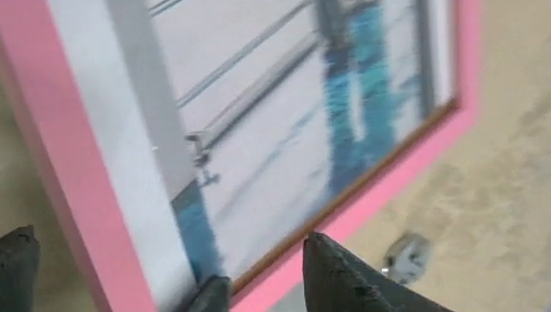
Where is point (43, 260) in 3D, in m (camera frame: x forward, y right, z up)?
(0.322, -0.143, -0.065)

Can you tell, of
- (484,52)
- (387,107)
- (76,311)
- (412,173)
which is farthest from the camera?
(484,52)

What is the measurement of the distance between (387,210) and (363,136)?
0.374 ft

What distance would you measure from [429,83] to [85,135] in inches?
11.81

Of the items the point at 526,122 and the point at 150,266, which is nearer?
the point at 150,266

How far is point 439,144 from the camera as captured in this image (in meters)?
0.471

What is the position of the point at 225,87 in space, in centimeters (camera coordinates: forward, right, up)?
(32.0, -3.0, 4.0)

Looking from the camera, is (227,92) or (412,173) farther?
(412,173)

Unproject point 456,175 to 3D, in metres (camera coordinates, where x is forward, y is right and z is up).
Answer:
(0.541, 0.167, -0.018)

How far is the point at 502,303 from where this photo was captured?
70.2 centimetres

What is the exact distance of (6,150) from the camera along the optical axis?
0.284 meters

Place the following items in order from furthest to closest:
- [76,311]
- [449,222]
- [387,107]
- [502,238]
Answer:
[502,238] → [449,222] → [387,107] → [76,311]

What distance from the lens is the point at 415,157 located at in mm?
451

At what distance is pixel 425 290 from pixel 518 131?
0.185 m

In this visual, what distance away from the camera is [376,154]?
0.429 m

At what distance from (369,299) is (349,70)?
0.302 metres

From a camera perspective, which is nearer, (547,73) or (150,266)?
(150,266)

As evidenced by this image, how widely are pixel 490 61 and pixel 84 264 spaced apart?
0.405 m

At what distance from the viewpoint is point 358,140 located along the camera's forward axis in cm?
41.1

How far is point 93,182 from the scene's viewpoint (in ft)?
0.756

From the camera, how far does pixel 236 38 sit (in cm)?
31.7

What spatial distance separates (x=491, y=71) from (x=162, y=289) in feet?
1.231

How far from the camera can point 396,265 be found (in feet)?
1.722
